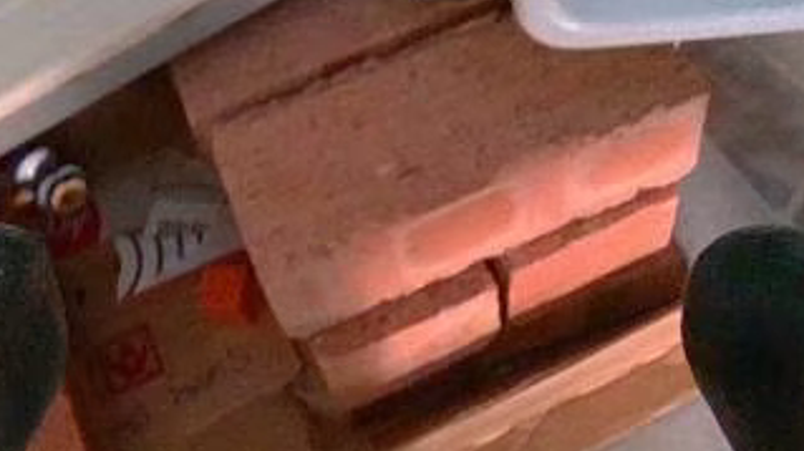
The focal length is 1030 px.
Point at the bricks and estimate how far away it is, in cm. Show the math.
Location: (434, 165)
Endpoints: (245, 236), (684, 59)
Span in pixels = sqrt((684 - 245)^2 + (236 - 59)^2) = 473 px
True span ≈ 19.0 cm
Distance from the camera = focal length * true span / span in pixels = 1030 * 19.0 / 473 = 41.4 cm
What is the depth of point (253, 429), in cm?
55.6
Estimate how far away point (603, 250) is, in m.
0.463
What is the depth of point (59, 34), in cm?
43.0
